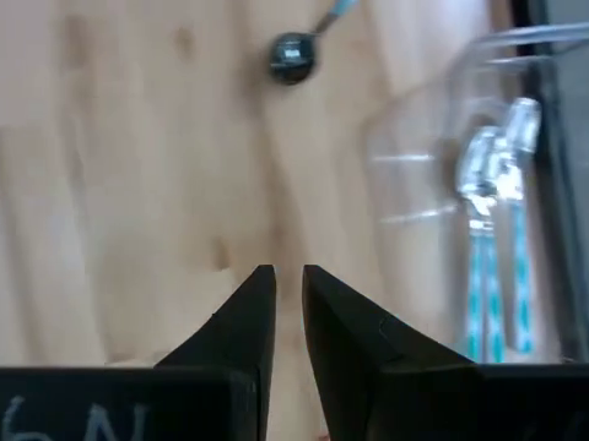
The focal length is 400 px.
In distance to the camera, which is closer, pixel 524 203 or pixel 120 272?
pixel 120 272

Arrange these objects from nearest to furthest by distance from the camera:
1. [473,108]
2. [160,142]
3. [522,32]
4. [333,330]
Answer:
1. [333,330]
2. [522,32]
3. [160,142]
4. [473,108]

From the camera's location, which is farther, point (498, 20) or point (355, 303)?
point (498, 20)

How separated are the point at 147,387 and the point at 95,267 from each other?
0.234 meters

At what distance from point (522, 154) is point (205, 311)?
27.7cm

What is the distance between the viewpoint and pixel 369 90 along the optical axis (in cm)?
30.5

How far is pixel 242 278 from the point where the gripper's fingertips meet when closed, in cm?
16.6

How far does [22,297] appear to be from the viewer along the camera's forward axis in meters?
0.224

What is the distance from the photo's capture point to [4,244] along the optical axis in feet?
0.723

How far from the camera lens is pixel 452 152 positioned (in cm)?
32.9

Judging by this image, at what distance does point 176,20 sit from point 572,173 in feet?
1.100

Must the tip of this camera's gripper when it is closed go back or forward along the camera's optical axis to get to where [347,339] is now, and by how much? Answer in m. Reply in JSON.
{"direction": "back", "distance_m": 0.035}

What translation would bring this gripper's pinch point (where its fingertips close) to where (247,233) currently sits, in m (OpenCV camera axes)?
(-0.033, -0.009, 0.162)

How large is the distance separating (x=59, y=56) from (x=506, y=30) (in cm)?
34.9

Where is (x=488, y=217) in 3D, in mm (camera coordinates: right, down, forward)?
(154, -3, 331)

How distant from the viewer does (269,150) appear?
0.277 metres

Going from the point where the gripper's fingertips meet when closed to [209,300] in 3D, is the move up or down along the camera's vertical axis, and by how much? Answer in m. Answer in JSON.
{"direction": "down", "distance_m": 0.036}

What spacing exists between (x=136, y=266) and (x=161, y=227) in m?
0.029

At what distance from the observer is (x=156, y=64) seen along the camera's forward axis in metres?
0.252

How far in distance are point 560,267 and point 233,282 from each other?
0.907ft

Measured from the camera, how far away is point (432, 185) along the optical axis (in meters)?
0.322

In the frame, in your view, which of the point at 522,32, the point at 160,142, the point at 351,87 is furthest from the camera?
the point at 351,87

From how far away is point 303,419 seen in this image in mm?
284

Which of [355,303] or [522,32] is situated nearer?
[355,303]

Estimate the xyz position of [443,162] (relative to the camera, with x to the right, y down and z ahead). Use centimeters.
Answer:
(11.7, -4.6, 32.6)

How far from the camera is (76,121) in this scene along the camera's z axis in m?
0.235

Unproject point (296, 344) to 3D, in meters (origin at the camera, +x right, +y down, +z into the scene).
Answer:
(0.001, 0.088, 0.283)
